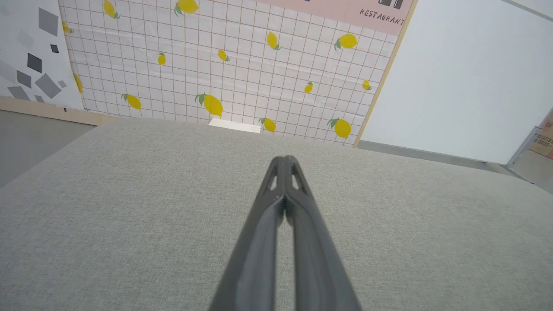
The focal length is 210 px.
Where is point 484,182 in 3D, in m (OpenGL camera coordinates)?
(0.467, -0.078, -0.451)

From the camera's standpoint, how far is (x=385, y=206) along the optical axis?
1.036ft

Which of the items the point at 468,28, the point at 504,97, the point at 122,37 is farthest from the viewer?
the point at 504,97

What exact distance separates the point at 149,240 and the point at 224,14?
803 mm

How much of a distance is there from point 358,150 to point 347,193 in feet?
0.60

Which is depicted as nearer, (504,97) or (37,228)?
(37,228)

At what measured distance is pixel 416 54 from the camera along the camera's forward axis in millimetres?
991

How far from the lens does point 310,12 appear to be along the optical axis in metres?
0.77

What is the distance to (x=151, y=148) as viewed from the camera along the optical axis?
35.0 centimetres

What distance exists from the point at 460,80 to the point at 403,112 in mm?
311

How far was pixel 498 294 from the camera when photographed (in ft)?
0.73

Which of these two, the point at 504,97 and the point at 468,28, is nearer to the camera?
the point at 468,28

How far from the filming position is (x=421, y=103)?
111.6cm

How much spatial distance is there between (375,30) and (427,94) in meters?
0.54

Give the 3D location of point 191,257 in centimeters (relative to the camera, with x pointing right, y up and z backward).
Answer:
(-8.1, -10.7, -20.6)

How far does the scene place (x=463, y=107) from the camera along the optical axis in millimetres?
1130

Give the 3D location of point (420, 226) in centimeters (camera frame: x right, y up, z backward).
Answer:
(20.5, -11.1, -29.1)

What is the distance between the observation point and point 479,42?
96.1cm

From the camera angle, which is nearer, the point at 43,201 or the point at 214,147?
the point at 43,201

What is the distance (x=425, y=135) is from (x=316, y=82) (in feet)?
2.63

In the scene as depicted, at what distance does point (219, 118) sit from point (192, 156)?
66.2cm

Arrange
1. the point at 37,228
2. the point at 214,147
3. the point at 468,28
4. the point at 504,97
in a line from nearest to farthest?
the point at 37,228 < the point at 214,147 < the point at 468,28 < the point at 504,97

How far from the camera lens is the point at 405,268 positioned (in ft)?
0.76
